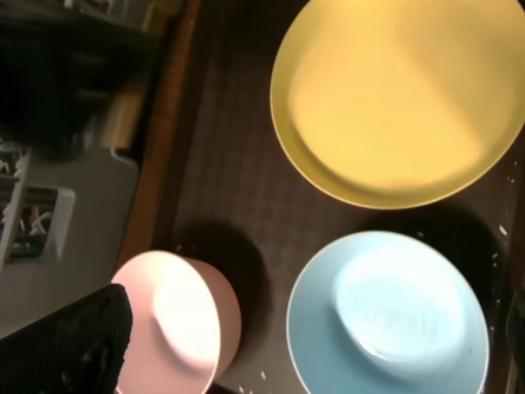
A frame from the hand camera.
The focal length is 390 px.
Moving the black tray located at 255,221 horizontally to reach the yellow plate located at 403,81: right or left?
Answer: right
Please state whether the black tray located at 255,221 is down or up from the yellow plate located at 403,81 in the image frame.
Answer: down
